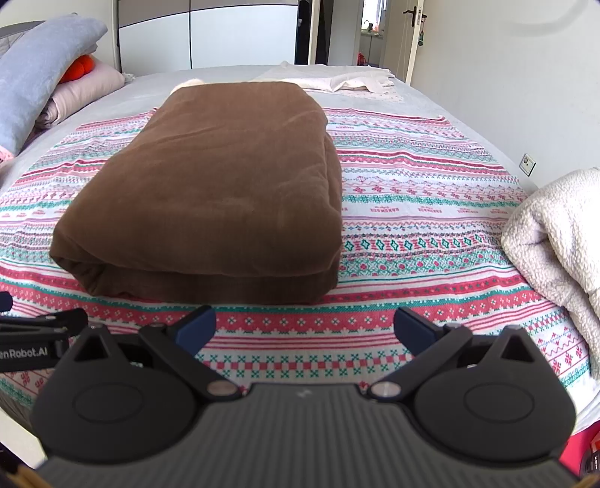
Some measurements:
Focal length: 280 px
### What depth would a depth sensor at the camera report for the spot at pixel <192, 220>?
That's 20.5 cm.

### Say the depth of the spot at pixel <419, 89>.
It's about 173.2 cm away.

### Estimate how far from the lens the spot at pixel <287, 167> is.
Close to 25.7 cm.

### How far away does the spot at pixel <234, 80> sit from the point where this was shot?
Its depth is about 94.5 cm.

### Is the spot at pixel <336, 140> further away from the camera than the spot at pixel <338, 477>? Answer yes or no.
yes

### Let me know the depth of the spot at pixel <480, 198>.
The spot at pixel <480, 198> sits about 41.7 cm away.

